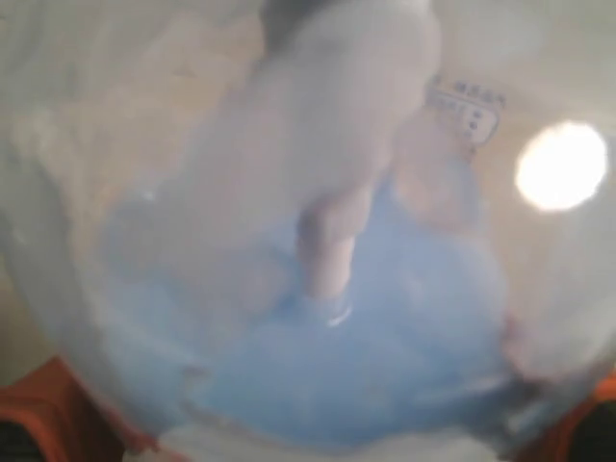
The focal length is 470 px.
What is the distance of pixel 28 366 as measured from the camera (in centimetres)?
20.9

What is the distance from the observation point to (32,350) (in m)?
0.21
